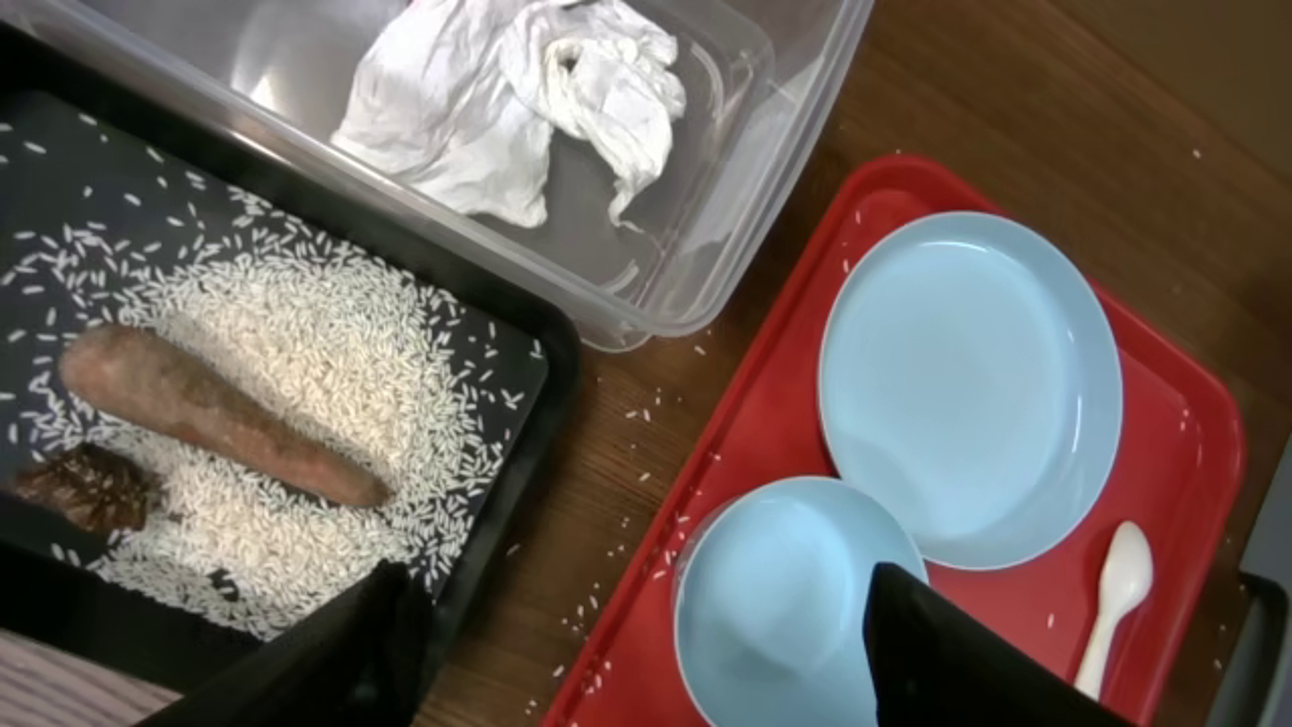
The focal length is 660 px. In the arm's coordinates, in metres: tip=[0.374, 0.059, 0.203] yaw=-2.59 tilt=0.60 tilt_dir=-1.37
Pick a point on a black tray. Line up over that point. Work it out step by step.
Black tray: pixel (87, 616)
Where the gripper would land: (539, 482)
Offset right in the picture ≈ -0.168 m
Offset up in the picture ≈ -0.048 m
Picture right, in the arm's axes = (cos(yaw), sin(yaw)) = (cos(-2.59), sin(-2.59)) = (-0.852, -0.524)
Picture up, in the arm's axes = (-sin(yaw), cos(yaw)) = (0.524, -0.852)
Move = offset right × picture right + offset up × picture up = -0.168 × (-0.852, -0.524) + (-0.048) × (0.524, -0.852) = (0.118, 0.129) m
Target = tip + move = (0.374, 0.059) + (0.118, 0.129) = (0.492, 0.188) m
Distance to move = √(0.118² + 0.129²) = 0.175 m
Already lined up (within 0.02 m)? 0.175 ≥ 0.02, so no
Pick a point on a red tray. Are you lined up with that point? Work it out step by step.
Red tray: pixel (1177, 471)
Where the gripper would land: (539, 482)
Offset right in the picture ≈ 0.375 m
Offset up in the picture ≈ 0.003 m
Picture right, in the arm's axes = (cos(yaw), sin(yaw)) = (cos(-2.59), sin(-2.59)) = (-0.852, -0.524)
Picture up, in the arm's axes = (-sin(yaw), cos(yaw)) = (0.524, -0.852)
Move = offset right × picture right + offset up × picture up = 0.375 × (-0.852, -0.524) + 0.003 × (0.524, -0.852) = (-0.318, -0.199) m
Target = tip + move = (0.374, 0.059) + (-0.318, -0.199) = (0.056, -0.140) m
Distance to move = √((-0.318)² + (-0.199)²) = 0.375 m
Lined up (within 0.02 m)? 0.375 ≥ 0.02, so no
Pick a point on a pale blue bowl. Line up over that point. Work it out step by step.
Pale blue bowl: pixel (972, 370)
Where the gripper would land: (539, 482)
Offset right in the picture ≈ 0.232 m
Offset up in the picture ≈ 0.058 m
Picture right, in the arm's axes = (cos(yaw), sin(yaw)) = (cos(-2.59), sin(-2.59)) = (-0.852, -0.524)
Picture up, in the arm's axes = (-sin(yaw), cos(yaw)) = (0.524, -0.852)
Move = offset right × picture right + offset up × picture up = 0.232 × (-0.852, -0.524) + 0.058 × (0.524, -0.852) = (-0.167, -0.171) m
Target = tip + move = (0.374, 0.059) + (-0.167, -0.171) = (0.207, -0.112) m
Distance to move = √((-0.167)² + (-0.171)²) = 0.239 m
Already lined up (within 0.02 m)? 0.239 ≥ 0.02, so no
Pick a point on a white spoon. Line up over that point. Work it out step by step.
White spoon: pixel (1127, 566)
Where the gripper would land: (539, 482)
Offset right in the picture ≈ 0.327 m
Offset up in the picture ≈ -0.050 m
Picture right, in the arm's axes = (cos(yaw), sin(yaw)) = (cos(-2.59), sin(-2.59)) = (-0.852, -0.524)
Picture up, in the arm's axes = (-sin(yaw), cos(yaw)) = (0.524, -0.852)
Move = offset right × picture right + offset up × picture up = 0.327 × (-0.852, -0.524) + (-0.050) × (0.524, -0.852) = (-0.305, -0.129) m
Target = tip + move = (0.374, 0.059) + (-0.305, -0.129) = (0.069, -0.070) m
Distance to move = √((-0.305)² + (-0.129)²) = 0.331 m
Already lined up (within 0.02 m)? 0.331 ≥ 0.02, so no
